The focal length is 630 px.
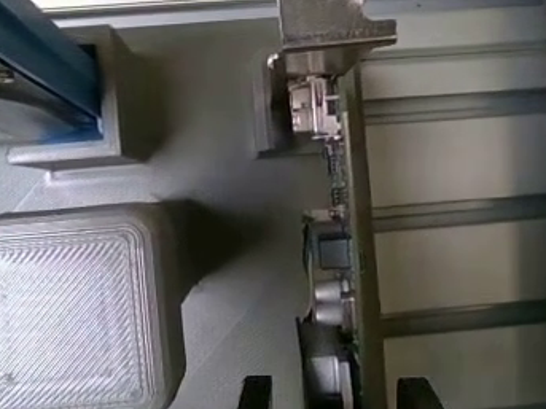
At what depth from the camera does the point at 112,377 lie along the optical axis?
79 millimetres

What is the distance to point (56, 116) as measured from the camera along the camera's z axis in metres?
0.169

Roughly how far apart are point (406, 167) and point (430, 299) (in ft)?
0.162

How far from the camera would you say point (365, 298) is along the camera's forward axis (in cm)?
14.7

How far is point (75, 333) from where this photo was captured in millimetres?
79

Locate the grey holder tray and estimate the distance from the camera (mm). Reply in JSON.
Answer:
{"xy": [212, 292], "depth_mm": 218}

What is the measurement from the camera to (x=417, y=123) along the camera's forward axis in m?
0.228

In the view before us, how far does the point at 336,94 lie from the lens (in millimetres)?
142

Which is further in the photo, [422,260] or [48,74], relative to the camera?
[422,260]

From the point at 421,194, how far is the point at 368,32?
0.445ft

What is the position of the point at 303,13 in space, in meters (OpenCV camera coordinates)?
(0.005, -0.031, 0.100)

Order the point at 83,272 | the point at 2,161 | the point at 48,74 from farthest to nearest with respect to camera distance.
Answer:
the point at 2,161 > the point at 48,74 > the point at 83,272

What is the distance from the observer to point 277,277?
21.9cm

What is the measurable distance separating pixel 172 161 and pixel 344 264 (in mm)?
93

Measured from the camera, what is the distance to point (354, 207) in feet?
0.468

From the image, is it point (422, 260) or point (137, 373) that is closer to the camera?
point (137, 373)

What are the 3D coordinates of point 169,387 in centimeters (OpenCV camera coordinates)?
(-1.4, 2.4, 8.3)

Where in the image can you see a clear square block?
(64, 317)

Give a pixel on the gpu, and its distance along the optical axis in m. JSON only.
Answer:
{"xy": [343, 214], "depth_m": 0.151}

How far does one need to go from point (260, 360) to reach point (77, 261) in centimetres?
14.8
